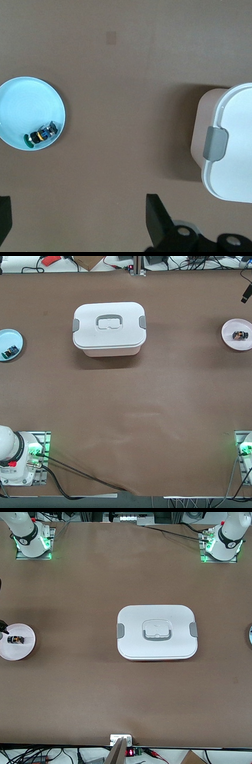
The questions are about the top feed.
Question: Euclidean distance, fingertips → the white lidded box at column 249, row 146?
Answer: Roughly 38.8 cm.

